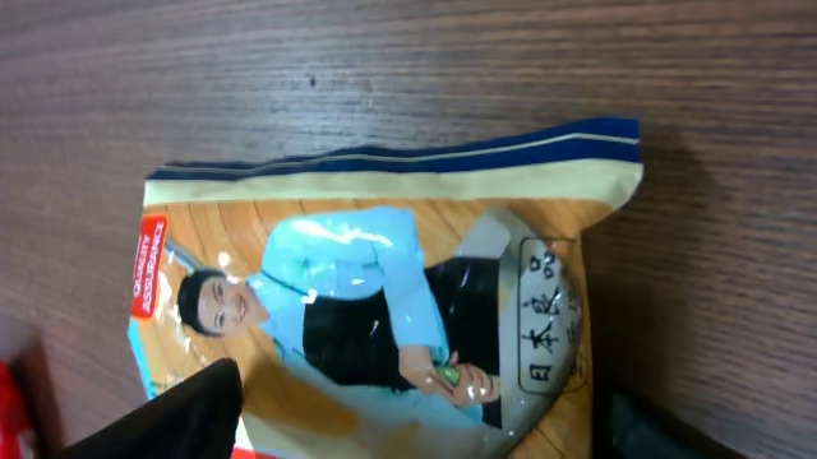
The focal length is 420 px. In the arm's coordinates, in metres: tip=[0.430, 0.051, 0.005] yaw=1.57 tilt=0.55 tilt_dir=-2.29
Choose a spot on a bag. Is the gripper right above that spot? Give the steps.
Bag: at (384, 256)
Going straight down, the gripper lands at: (403, 379)
Gap right in the image ≈ 0.004 m
Gap up in the image ≈ 0.030 m
Image right, in the arm's axes = (cos(yaw), sin(yaw)) = (cos(1.57), sin(1.57)) = (0.001, 1.000)
Image up, in the arm's axes = (-sin(yaw), cos(yaw)) = (-1.000, 0.001)
Move = gap right · image right + gap up · image up = 0.004 · (0.001, 1.000) + 0.030 · (-1.000, 0.001) = (-0.030, 0.004) m
Goal = tip + move = (0.430, 0.051) + (-0.030, 0.004) = (0.400, 0.055) m
Distance to move = √((-0.030)² + 0.004²) = 0.030 m
Lined up (within 0.02 m)? 0.030 ≥ 0.02, so no
